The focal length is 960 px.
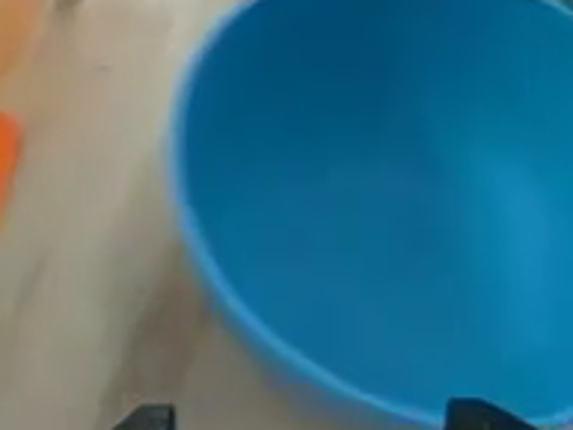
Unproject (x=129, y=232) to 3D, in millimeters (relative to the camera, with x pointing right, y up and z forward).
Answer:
(-52, -6, 311)

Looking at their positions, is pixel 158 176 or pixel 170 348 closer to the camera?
pixel 170 348

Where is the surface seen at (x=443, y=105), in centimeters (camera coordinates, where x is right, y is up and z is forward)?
(5.1, 3.6, 32.5)

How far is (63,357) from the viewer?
0.28 metres

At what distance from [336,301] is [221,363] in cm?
4.1

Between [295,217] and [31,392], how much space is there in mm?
98

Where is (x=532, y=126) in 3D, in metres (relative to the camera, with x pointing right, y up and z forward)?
(0.078, 0.028, 0.315)

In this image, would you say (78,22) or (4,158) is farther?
(78,22)

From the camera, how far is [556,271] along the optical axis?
30.9 centimetres

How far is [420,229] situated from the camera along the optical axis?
0.32 metres

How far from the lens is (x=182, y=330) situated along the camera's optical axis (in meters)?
0.30

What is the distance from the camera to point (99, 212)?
1.028 ft

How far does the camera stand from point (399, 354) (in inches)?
11.59

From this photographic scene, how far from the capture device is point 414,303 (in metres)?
0.31

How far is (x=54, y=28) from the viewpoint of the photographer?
0.35m

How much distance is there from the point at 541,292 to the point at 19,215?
0.17 m

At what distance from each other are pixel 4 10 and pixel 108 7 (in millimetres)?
55

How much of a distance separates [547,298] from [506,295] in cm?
1.3

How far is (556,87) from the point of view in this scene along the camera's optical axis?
1.006 feet

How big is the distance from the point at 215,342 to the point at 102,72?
0.11m
